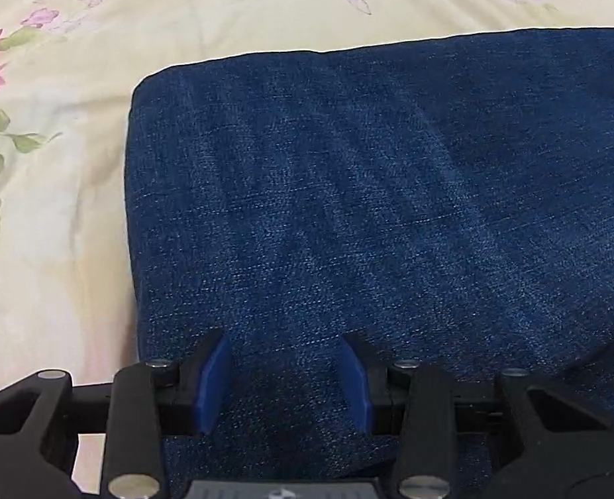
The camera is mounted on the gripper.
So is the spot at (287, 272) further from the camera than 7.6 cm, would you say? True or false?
true

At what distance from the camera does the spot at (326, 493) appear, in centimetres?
approximately 6.3 cm

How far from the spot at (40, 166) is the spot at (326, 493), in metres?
approximately 0.242 m

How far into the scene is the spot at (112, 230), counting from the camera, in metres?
approximately 0.217 m

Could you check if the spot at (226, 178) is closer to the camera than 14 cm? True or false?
false

